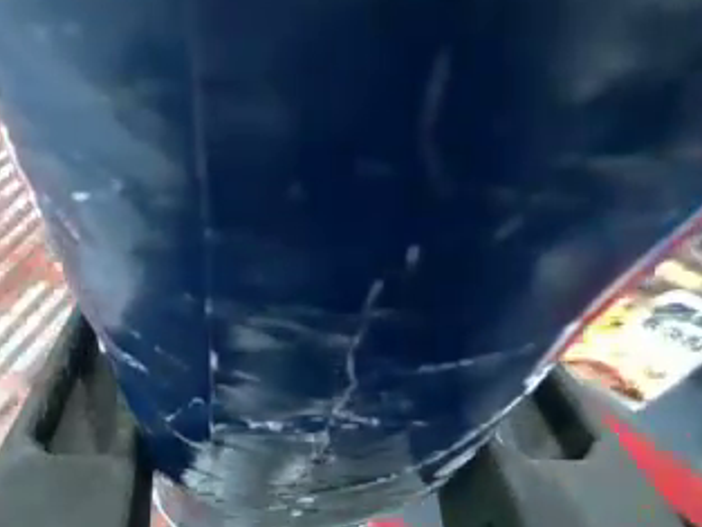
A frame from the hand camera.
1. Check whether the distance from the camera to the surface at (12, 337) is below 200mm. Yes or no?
No
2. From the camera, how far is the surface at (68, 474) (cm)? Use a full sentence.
In this image, the depth of the surface at (68, 474) is roughly 7.7cm.
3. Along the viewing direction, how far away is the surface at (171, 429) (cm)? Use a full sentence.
The camera sees the surface at (171, 429) at a depth of 7.4cm.
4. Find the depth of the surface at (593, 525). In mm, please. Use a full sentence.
The depth of the surface at (593, 525) is 82mm.
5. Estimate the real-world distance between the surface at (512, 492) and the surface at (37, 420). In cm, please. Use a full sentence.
The surface at (37, 420) lies at a distance from the surface at (512, 492) of about 5.4cm.
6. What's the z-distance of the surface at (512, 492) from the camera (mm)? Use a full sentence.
From the lens, the surface at (512, 492) is about 84mm away.
